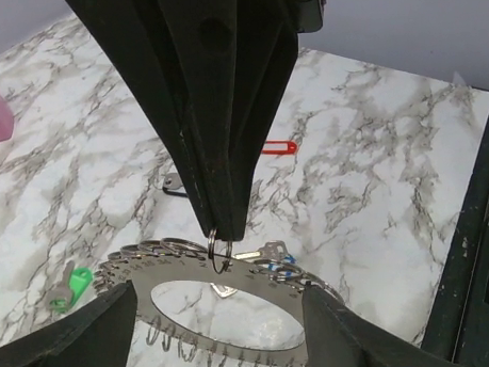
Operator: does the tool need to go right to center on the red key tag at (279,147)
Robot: Yes
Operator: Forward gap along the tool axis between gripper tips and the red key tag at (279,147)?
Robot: 32.8 cm
